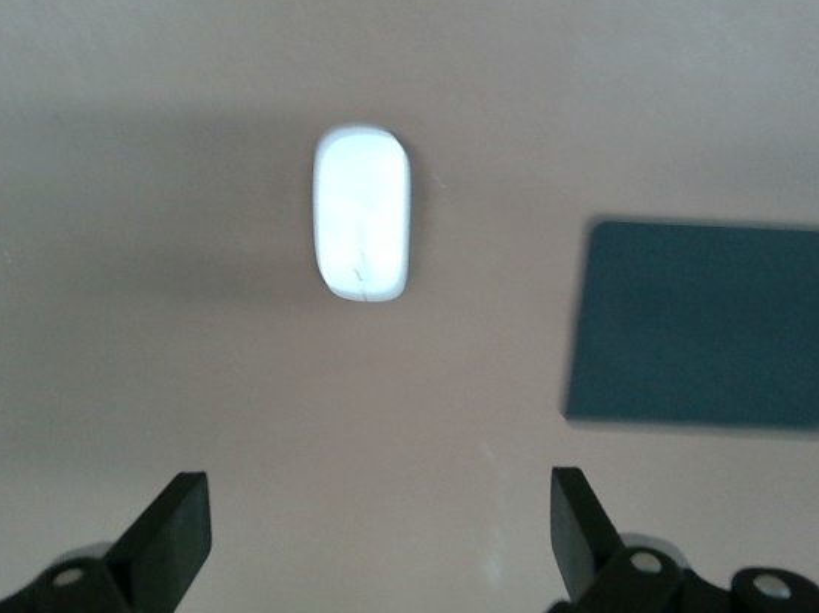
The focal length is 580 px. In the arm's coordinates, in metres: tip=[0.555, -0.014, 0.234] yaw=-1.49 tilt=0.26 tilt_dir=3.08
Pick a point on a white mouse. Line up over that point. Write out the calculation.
White mouse: pixel (363, 172)
Spot straight below the gripper: (416, 233)
Gap right in the picture ≈ -0.033 m
Gap up in the picture ≈ 0.044 m
Picture right, in the arm's axes = (cos(yaw), sin(yaw)) = (cos(-1.49), sin(-1.49)) = (0.081, -0.997)
Picture up, in the arm's axes = (-sin(yaw), cos(yaw)) = (0.997, 0.081)
Move = gap right × picture right + gap up × picture up = -0.033 × (0.081, -0.997) + 0.044 × (0.997, 0.081) = (0.041, 0.036) m
Target = tip + move = (0.555, -0.014) + (0.041, 0.036) = (0.596, 0.022) m
Distance to move = √(0.041² + 0.036²) = 0.055 m
Lined up before the move (within 0.02 m)? 0.055 ≥ 0.02, so no
